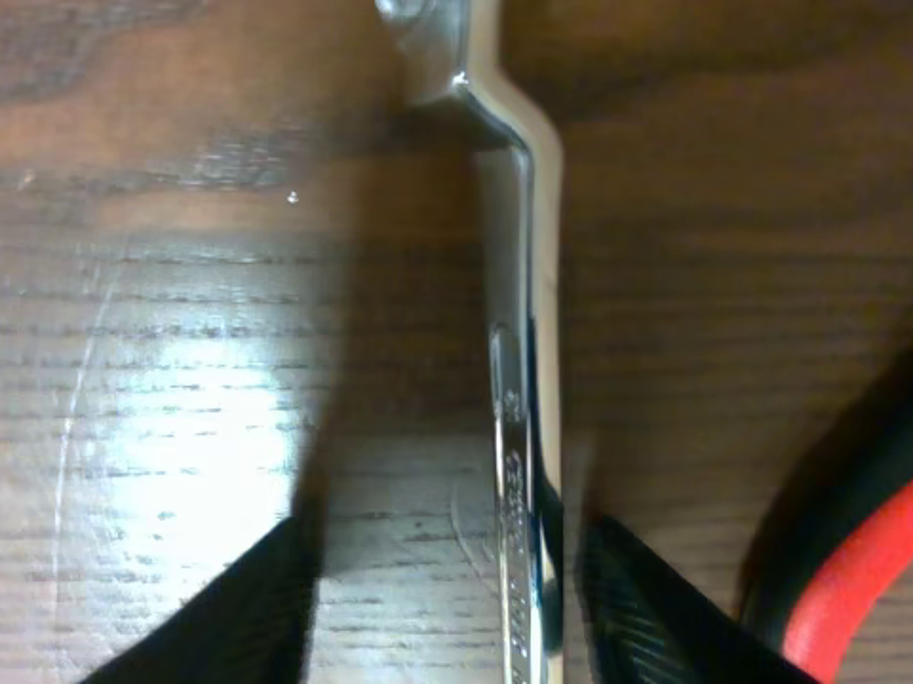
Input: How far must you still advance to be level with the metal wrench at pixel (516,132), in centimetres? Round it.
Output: about 1 cm
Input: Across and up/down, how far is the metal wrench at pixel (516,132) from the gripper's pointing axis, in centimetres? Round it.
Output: right 1 cm, then up 6 cm
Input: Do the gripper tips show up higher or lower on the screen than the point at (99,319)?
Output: lower
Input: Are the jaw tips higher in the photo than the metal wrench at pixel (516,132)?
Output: no
